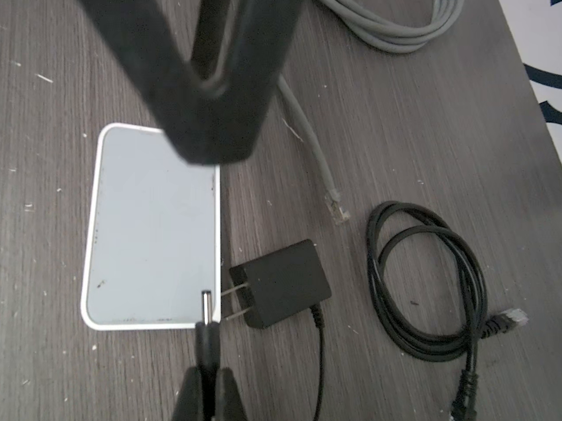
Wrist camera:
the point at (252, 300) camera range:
167 millimetres
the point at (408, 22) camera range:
350 millimetres
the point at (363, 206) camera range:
254 millimetres
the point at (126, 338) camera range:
147 millimetres
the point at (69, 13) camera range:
177 millimetres
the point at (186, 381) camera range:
79 millimetres
